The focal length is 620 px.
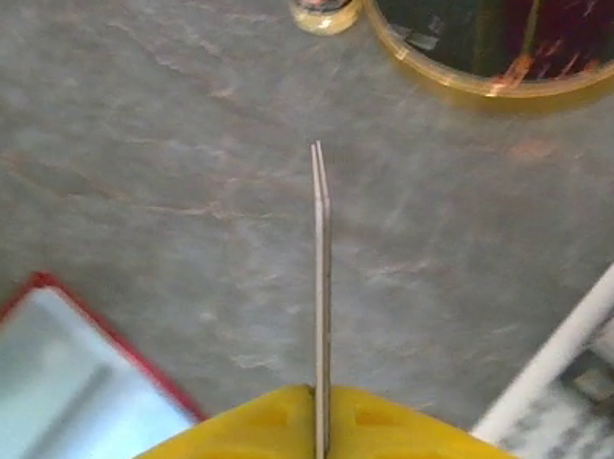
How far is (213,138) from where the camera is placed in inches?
12.52

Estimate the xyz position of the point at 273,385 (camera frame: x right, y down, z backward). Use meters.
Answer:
(-0.014, 0.065, -0.265)

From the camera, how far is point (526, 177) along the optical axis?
27.9cm

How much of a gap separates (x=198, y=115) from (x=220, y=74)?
28 mm

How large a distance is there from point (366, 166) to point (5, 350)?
18.5 centimetres

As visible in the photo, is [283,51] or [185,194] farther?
[283,51]

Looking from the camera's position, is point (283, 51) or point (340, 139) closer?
point (340, 139)

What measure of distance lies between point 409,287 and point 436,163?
62mm

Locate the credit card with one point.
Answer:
[319,270]

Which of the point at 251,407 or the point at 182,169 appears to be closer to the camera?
the point at 251,407

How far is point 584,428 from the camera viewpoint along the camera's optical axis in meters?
0.23

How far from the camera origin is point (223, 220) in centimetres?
29.9

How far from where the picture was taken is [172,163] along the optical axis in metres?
0.32

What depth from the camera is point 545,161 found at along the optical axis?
28.0 centimetres

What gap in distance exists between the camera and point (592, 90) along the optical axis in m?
0.28

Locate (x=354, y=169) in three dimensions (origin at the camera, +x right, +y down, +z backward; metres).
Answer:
(0.023, -0.029, -0.297)

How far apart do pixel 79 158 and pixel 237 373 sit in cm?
14.6

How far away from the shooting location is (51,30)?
1.211ft
